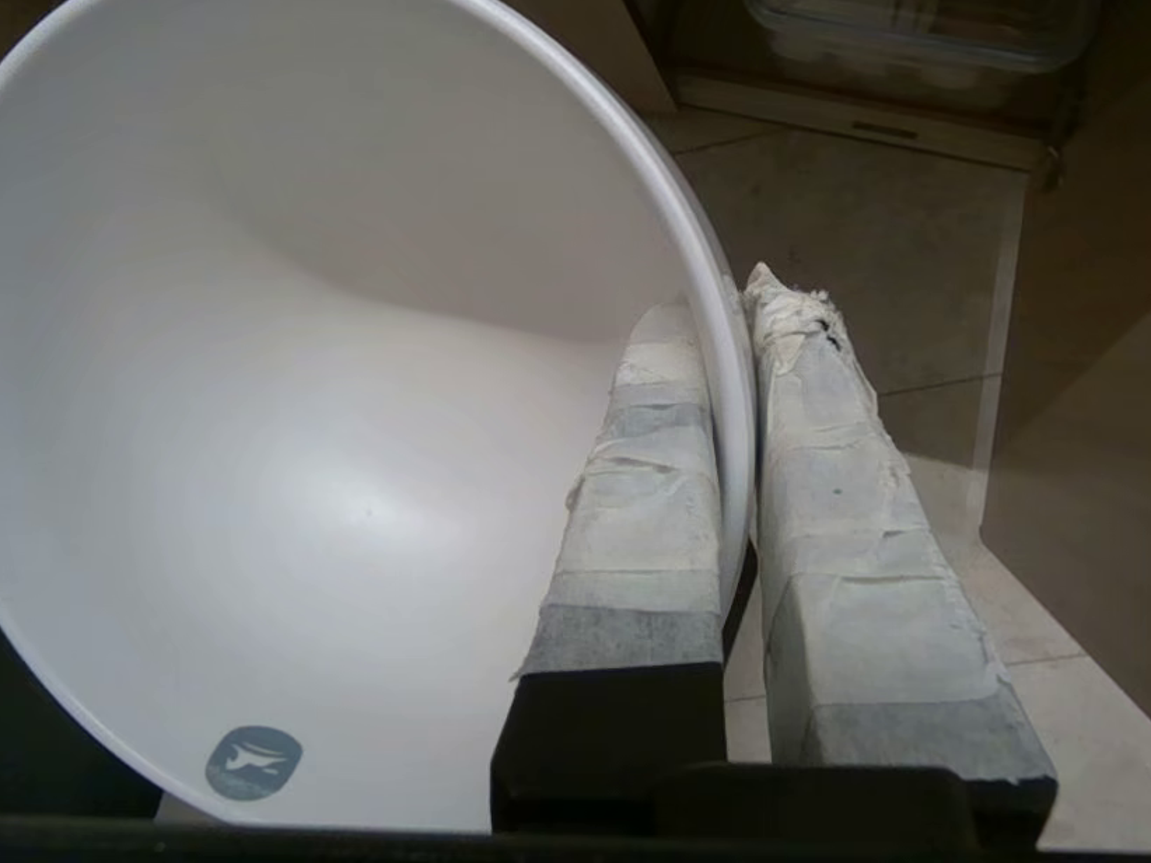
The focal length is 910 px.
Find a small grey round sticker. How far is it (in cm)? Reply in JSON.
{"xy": [251, 767], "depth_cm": 13.6}
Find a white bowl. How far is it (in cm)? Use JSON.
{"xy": [312, 223], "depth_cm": 15.7}
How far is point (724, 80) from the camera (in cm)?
98.1
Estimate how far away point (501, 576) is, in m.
0.164
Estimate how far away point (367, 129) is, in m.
0.142
